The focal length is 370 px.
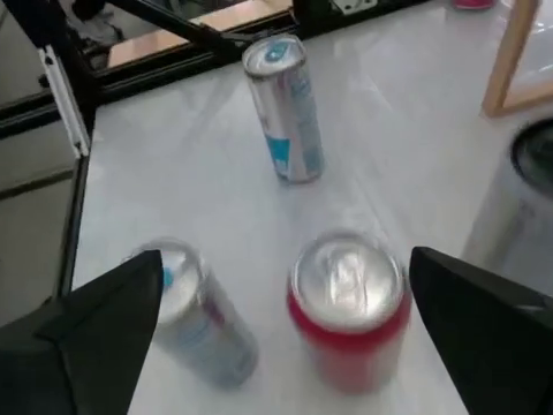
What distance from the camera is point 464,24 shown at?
510 mm

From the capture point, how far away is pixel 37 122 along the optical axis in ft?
1.837

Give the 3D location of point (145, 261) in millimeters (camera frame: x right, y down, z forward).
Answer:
(-33, 14, 93)

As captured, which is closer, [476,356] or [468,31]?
[476,356]

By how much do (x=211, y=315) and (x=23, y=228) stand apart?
1772 millimetres

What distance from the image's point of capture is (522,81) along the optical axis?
0.426 meters

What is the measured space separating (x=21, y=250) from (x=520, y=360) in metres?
1.841

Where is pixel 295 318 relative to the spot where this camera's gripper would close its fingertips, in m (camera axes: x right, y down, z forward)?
(0.007, 0.041, 0.091)

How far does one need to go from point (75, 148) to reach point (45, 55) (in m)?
0.126

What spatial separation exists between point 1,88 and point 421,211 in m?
2.762

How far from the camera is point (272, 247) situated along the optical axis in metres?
0.357

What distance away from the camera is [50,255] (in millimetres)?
1458

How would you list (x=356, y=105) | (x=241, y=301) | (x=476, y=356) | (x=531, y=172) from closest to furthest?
(x=476, y=356), (x=531, y=172), (x=241, y=301), (x=356, y=105)

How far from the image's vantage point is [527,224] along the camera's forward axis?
7.51 inches

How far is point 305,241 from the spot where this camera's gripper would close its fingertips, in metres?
0.245

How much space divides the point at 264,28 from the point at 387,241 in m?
0.407

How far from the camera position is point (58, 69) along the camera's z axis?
47.7 cm

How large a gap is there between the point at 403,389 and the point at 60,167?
195.2 cm

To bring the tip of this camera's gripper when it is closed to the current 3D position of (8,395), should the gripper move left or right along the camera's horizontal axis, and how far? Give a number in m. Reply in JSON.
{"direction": "left", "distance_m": 0.037}

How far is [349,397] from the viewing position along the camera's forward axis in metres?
0.269

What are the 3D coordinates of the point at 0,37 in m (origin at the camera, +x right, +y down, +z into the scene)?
(-2.174, -1.340, 2.772)

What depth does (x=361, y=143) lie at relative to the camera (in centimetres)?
41.6

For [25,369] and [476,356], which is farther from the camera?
[476,356]

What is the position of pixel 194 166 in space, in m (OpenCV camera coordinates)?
(-0.100, -0.049, 0.446)

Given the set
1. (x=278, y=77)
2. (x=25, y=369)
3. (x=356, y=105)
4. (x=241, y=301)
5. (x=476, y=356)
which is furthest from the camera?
(x=356, y=105)

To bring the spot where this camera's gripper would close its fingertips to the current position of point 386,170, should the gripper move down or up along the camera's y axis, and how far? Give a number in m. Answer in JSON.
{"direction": "up", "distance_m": 0.057}

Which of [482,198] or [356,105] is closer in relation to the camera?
[482,198]
